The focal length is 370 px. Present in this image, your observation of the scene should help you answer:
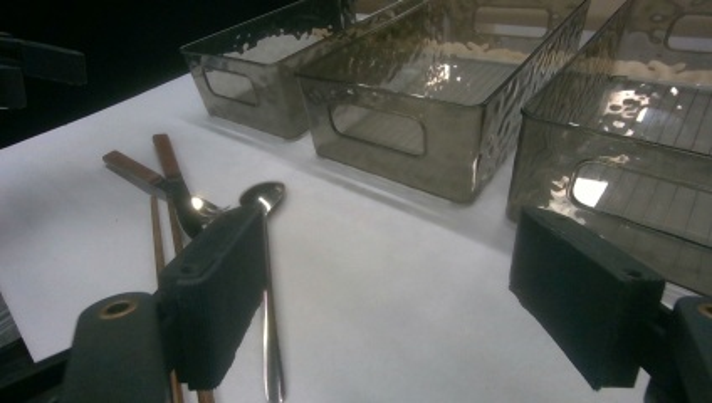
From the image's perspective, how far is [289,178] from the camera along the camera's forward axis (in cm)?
31.0

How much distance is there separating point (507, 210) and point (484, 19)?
0.962 feet

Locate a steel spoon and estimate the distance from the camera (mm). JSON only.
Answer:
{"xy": [261, 195], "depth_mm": 296}

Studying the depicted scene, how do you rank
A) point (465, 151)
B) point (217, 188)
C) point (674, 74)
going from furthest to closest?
point (674, 74) > point (217, 188) > point (465, 151)

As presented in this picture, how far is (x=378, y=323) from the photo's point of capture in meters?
0.20

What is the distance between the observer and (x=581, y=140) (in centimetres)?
17.3

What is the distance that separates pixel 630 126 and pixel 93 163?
1.663ft

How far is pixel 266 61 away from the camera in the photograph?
18.85 inches

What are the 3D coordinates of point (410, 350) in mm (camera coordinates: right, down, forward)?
(28, 75, 184)

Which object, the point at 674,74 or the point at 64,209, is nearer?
the point at 64,209

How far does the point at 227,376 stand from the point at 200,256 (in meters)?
0.14

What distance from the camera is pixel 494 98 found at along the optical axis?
0.21 meters

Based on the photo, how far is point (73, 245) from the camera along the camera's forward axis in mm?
279

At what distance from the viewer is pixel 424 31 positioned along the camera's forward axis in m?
0.42

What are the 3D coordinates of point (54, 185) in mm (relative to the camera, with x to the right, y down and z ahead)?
(-291, -17, 351)

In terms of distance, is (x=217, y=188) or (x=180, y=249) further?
(x=217, y=188)

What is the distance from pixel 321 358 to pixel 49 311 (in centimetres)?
18.6

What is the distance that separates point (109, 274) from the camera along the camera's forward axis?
9.90 inches
